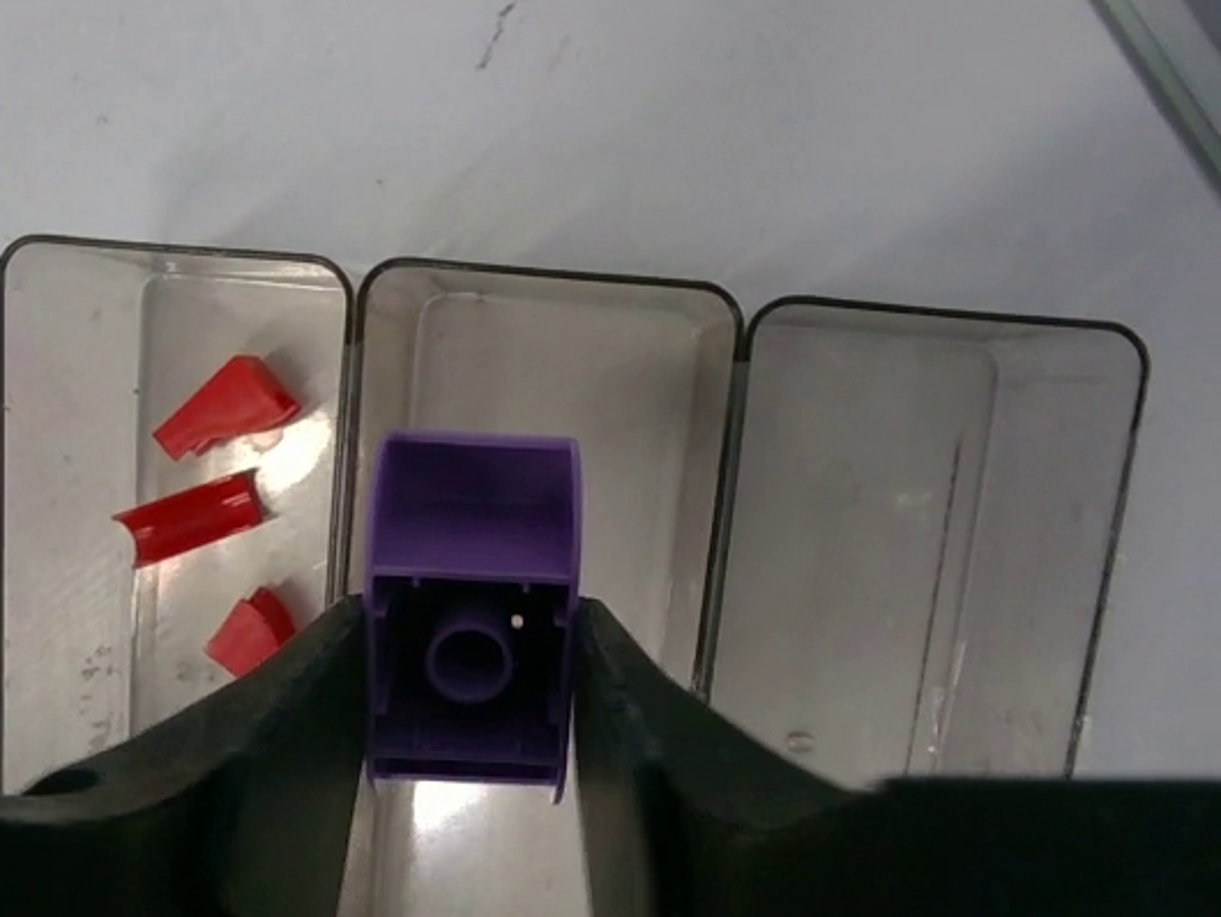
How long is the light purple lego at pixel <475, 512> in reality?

Roughly 0.056 meters.

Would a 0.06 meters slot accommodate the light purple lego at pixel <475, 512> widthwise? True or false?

True.

